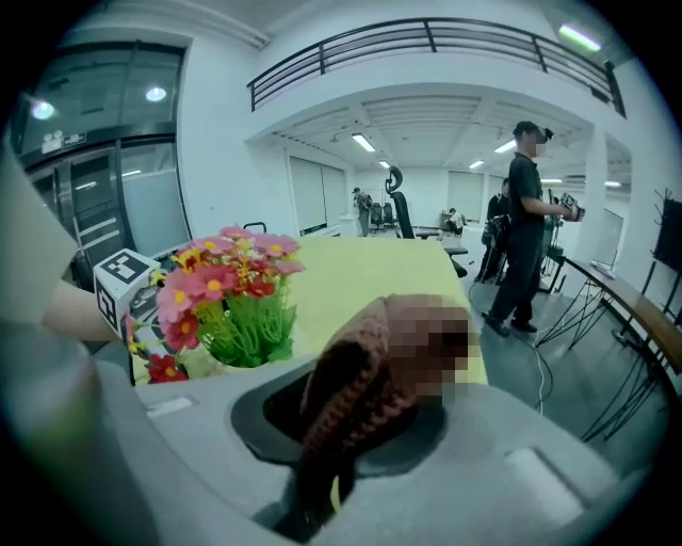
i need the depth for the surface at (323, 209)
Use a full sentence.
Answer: Relative to the camera, the surface at (323, 209) sits at a depth of 206.4 inches.
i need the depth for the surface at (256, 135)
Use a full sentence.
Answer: Relative to the camera, the surface at (256, 135) sits at a depth of 84.9 inches.
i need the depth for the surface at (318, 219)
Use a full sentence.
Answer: Relative to the camera, the surface at (318, 219) sits at a depth of 199.5 inches.
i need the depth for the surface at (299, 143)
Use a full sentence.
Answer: Relative to the camera, the surface at (299, 143) sits at a depth of 132.6 inches.
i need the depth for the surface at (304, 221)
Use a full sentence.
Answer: Relative to the camera, the surface at (304, 221) sits at a depth of 177.0 inches.
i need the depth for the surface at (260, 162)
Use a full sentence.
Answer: Relative to the camera, the surface at (260, 162) sits at a depth of 105.8 inches.
